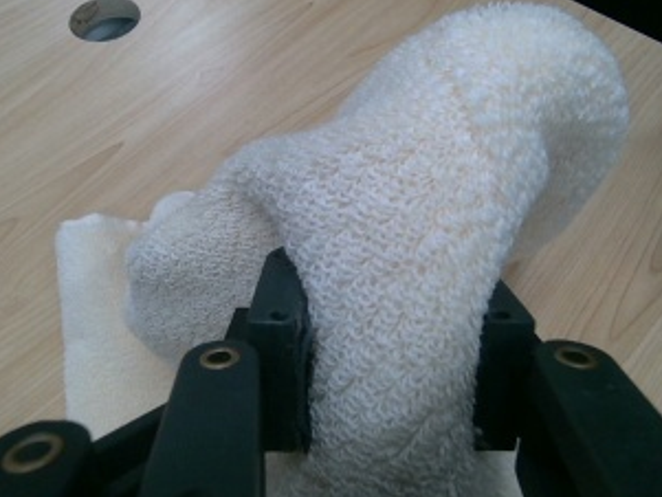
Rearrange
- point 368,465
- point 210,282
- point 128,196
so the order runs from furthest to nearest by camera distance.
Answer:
point 128,196 → point 210,282 → point 368,465

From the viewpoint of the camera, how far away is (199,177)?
10.72 inches

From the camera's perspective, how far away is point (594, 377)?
67mm

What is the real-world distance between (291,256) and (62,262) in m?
0.197

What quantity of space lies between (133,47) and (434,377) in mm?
328

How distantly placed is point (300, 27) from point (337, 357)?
1.014ft

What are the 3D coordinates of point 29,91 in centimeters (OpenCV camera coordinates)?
(-19.3, -10.0, 30.0)

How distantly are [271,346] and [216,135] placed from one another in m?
0.234

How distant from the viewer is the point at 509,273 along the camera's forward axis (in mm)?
252

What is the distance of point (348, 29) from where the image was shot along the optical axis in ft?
1.107

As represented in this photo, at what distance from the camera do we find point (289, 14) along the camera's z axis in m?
0.343

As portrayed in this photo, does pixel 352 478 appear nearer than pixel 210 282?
Yes

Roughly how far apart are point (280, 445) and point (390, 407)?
2.0cm

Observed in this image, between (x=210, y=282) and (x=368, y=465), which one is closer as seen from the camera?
(x=368, y=465)

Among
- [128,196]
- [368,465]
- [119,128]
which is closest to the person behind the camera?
[368,465]

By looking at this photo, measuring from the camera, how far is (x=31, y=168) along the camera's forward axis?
10.69 inches

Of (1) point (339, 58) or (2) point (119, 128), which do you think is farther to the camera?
(1) point (339, 58)

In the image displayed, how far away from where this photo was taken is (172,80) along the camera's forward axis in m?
0.309

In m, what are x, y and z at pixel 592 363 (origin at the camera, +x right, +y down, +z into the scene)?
(0.039, 0.017, 0.071)

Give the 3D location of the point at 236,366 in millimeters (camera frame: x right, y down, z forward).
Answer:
(-14, 17, 69)

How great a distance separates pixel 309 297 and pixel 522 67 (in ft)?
0.197

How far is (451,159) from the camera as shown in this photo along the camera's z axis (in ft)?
0.286

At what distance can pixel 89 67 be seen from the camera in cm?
31.2
